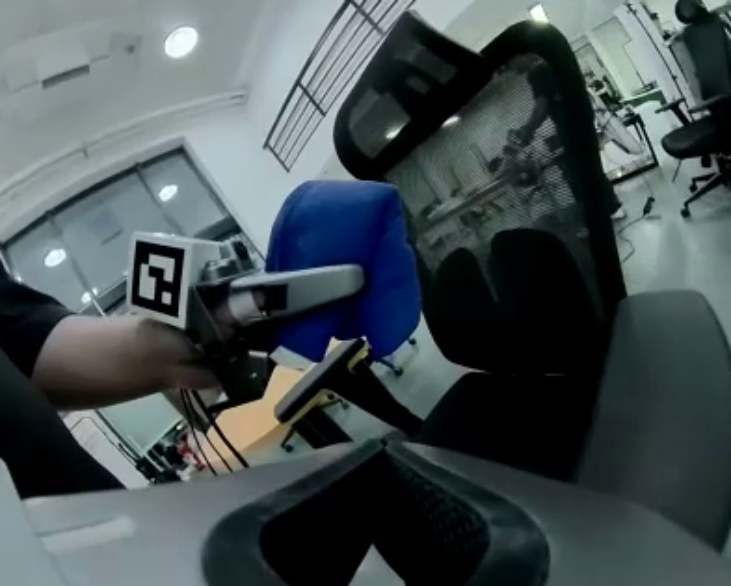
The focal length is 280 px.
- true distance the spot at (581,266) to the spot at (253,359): 41 cm
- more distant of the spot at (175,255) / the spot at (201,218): the spot at (201,218)
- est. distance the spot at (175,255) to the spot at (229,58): 583 cm
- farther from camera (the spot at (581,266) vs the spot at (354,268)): the spot at (581,266)
